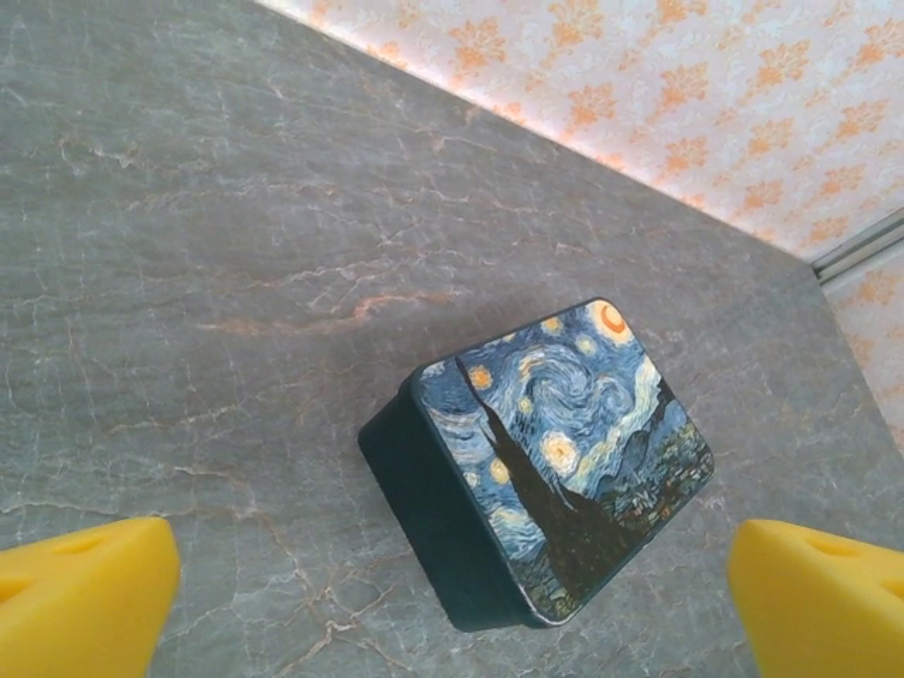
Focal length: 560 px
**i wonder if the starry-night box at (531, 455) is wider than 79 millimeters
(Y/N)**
Y

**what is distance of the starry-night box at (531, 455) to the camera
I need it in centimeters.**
About 26.8 centimeters

